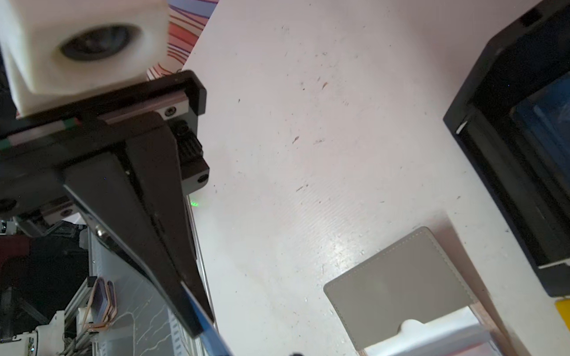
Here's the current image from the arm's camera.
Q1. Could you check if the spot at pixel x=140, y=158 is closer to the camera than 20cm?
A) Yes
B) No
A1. A

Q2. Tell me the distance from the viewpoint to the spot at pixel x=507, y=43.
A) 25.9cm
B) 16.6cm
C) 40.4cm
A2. B

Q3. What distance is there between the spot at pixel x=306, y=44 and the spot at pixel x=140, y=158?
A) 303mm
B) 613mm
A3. A

